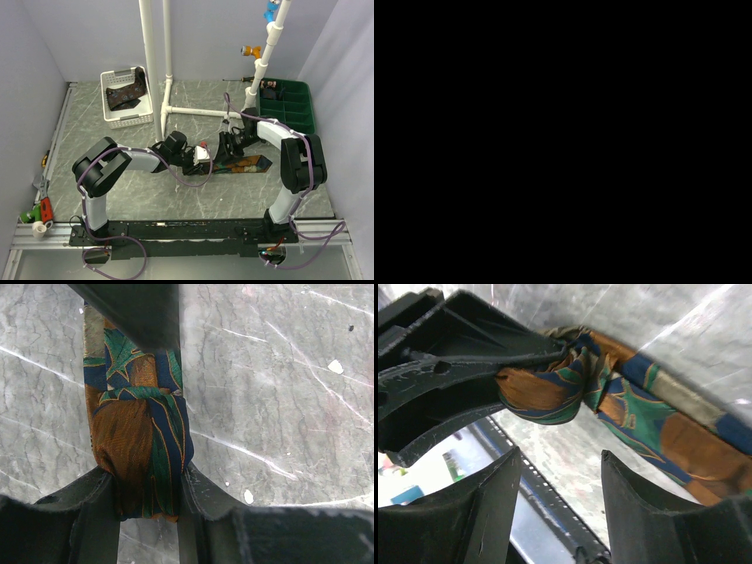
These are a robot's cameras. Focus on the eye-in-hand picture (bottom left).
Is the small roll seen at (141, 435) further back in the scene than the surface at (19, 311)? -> nope
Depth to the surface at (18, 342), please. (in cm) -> It's roughly 16.7 cm from the lens.
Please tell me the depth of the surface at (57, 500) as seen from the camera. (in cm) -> 7.6 cm from the camera.
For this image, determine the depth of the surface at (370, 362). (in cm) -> Around 18.3 cm.
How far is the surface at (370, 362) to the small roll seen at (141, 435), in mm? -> About 167 mm apart.
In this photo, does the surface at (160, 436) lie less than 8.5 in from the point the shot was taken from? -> yep
